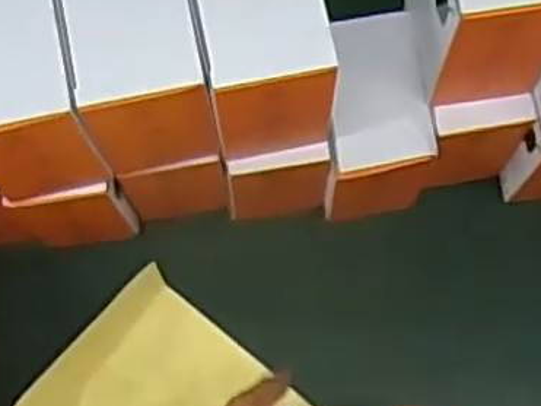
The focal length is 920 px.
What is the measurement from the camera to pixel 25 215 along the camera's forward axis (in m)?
0.60

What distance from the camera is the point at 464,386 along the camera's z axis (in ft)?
2.08

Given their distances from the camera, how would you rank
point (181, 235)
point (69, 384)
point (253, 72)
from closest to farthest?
point (253, 72) < point (69, 384) < point (181, 235)

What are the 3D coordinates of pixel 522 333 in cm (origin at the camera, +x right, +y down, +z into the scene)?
(17.7, 9.1, 64.2)

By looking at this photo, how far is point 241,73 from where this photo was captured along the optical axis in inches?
17.60

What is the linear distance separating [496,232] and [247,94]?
275 millimetres

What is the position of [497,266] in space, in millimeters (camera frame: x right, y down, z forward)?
(161, 45, 650)

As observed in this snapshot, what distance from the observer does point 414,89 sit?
1.837ft

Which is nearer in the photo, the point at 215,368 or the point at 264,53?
the point at 264,53

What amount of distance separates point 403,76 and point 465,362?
8.23 inches

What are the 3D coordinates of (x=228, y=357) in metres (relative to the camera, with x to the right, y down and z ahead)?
(-0.029, 0.106, 0.635)

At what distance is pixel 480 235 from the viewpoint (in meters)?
0.65

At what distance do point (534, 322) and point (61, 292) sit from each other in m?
0.33

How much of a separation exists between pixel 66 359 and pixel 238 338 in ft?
0.39

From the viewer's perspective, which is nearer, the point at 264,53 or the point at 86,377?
the point at 264,53

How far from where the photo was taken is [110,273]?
25.79 inches

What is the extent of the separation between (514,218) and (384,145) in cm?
15.1

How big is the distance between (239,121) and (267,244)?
0.20 m

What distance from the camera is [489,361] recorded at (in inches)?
25.12

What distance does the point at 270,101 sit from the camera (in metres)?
0.46

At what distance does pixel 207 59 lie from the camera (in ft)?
1.47

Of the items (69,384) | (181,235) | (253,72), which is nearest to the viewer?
(253,72)
